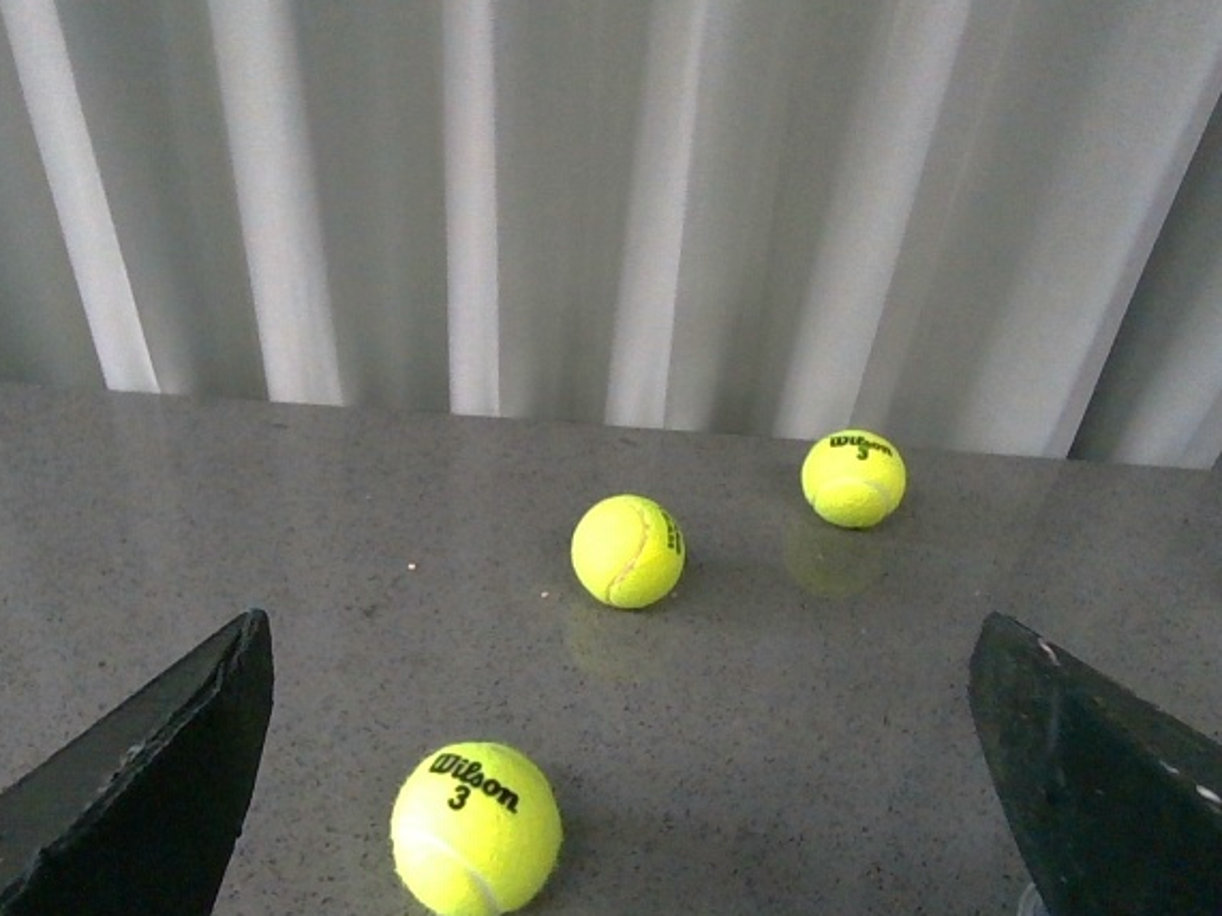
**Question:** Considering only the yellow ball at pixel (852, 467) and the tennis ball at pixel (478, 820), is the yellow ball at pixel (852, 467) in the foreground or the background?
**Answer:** the background

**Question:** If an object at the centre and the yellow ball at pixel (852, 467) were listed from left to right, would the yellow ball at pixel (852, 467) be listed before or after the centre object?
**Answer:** after

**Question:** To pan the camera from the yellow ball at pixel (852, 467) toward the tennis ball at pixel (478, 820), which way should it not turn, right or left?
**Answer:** right

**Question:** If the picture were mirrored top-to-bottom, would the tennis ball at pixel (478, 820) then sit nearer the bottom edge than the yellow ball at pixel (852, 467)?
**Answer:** no

